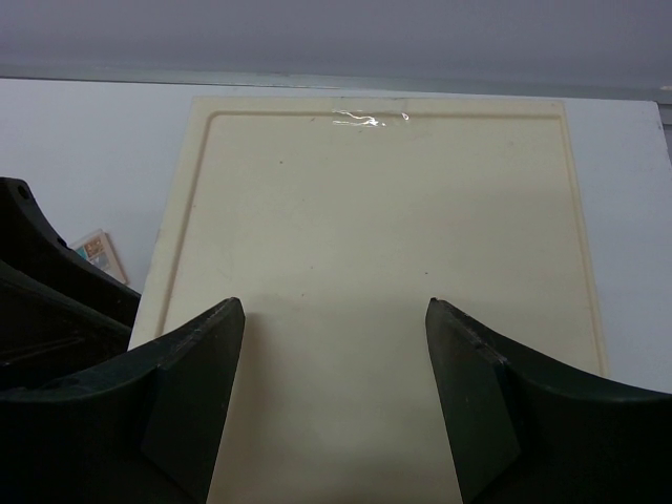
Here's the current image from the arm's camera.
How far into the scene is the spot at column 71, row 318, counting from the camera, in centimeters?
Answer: Roughly 16.2 cm
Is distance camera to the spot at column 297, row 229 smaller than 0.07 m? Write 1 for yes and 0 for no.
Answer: 0
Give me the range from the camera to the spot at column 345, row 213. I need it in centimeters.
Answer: Roughly 16.9 cm
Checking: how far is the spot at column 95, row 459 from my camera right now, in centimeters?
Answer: Roughly 6.2 cm
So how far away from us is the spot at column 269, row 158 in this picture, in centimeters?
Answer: Roughly 18.4 cm
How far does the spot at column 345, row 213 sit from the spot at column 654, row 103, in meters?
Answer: Roughly 0.487 m
